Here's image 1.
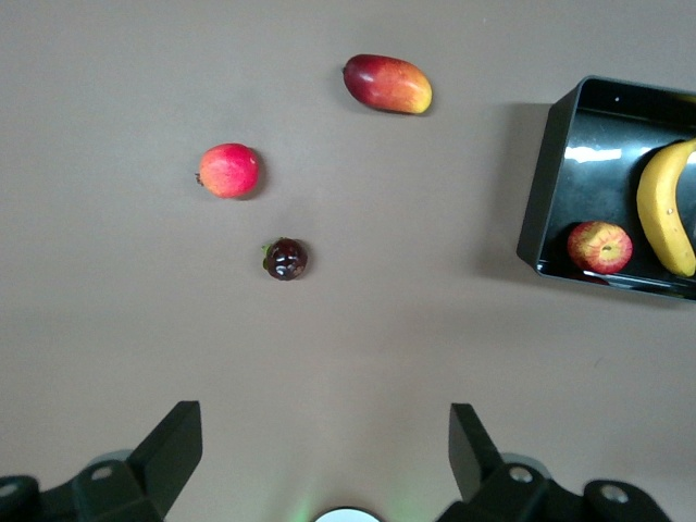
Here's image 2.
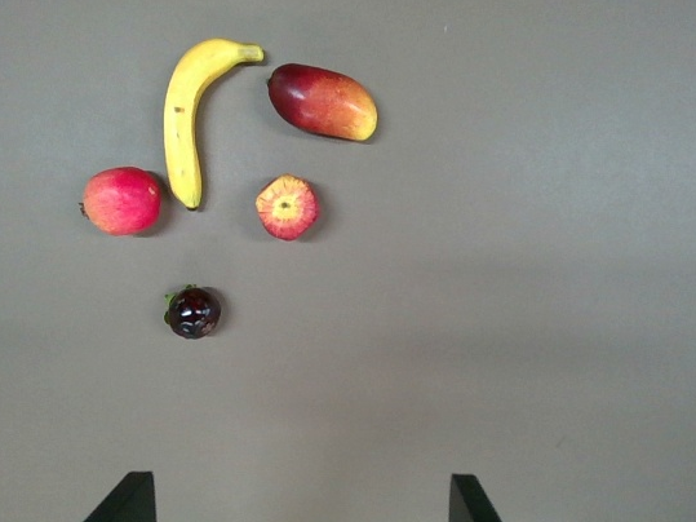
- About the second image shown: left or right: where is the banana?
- Left.
